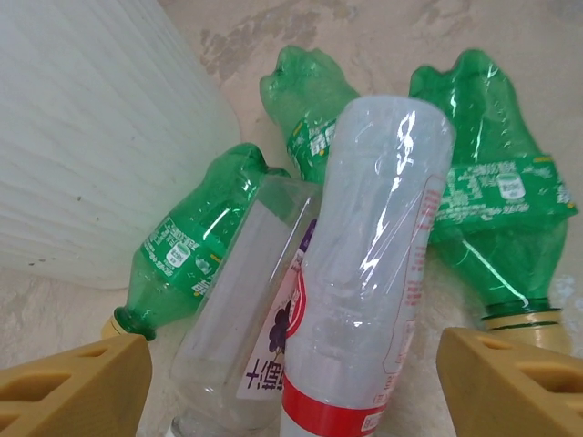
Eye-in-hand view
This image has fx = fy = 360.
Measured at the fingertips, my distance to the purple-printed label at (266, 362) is 9 cm.
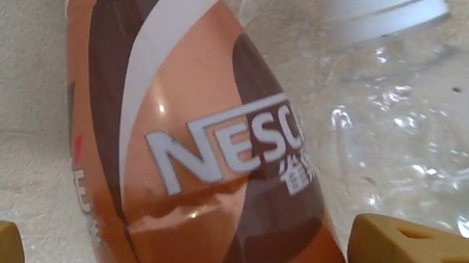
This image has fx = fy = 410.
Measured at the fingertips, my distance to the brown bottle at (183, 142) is 3 cm.
